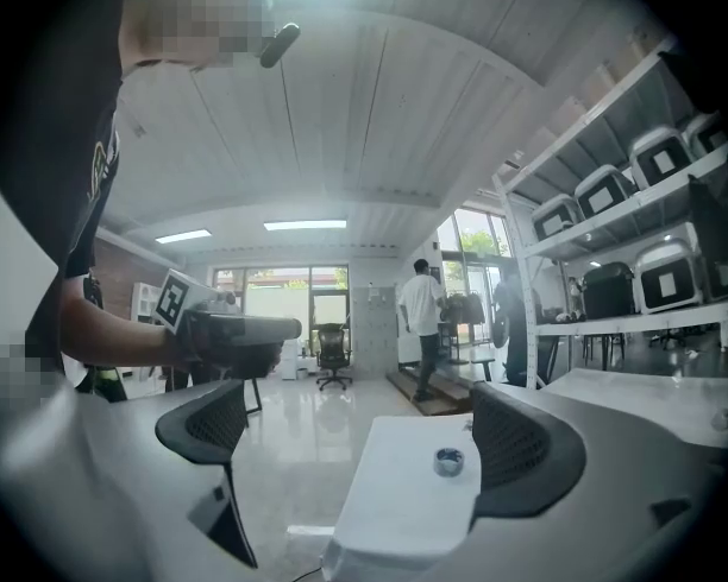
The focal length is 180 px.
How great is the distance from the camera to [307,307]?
12.030 feet

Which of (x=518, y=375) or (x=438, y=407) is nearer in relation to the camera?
(x=518, y=375)

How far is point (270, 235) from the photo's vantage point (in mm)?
3062

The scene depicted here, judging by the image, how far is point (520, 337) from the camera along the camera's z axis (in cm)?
127.0

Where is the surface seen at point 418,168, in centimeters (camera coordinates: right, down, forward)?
(63.2, -143.6, 183.7)

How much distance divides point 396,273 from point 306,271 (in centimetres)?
196.3

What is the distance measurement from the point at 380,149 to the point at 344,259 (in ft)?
7.911

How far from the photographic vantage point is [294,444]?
1214 millimetres

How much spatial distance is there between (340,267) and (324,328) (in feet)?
4.741

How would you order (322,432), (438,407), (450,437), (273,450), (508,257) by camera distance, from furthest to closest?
(508,257), (438,407), (322,432), (273,450), (450,437)

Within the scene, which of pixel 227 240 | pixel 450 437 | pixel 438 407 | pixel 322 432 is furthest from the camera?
pixel 227 240

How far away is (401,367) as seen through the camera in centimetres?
337.6

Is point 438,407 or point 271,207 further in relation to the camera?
point 271,207

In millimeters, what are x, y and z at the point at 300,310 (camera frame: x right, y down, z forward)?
(-1328, 408, 3629)

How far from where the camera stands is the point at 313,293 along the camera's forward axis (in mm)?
3753

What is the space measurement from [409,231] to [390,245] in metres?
0.683

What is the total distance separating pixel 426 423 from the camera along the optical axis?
0.640m

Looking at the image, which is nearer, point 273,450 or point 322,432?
point 273,450

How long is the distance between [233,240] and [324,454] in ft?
12.075

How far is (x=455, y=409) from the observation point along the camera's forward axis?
1.637 metres

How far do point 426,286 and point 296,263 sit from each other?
2756 mm

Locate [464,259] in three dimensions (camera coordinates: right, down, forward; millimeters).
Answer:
(2591, -822, 4301)

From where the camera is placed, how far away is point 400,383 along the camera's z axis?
8.831ft
